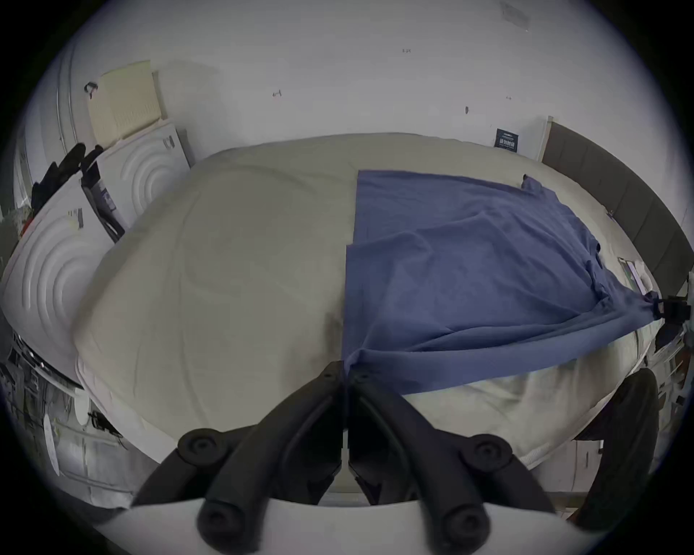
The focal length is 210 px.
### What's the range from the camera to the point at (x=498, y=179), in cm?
~45.1 cm.

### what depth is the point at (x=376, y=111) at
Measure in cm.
~80.1 cm.

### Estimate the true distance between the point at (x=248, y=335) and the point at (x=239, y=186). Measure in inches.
~17.0 in.

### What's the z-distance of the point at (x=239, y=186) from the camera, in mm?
~454 mm.

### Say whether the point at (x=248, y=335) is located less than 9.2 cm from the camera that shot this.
No.

